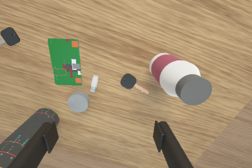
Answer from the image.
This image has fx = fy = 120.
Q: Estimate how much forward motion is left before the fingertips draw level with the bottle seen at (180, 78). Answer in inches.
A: 1.1 in.
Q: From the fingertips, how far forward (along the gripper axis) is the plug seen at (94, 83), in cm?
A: 12.0 cm.
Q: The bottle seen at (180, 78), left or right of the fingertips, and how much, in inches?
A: Right 3.1 in.
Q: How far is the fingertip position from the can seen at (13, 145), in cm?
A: 15.4 cm.
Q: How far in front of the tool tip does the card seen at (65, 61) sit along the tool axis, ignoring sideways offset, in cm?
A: 13.3 cm.
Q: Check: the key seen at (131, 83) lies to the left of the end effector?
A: No.
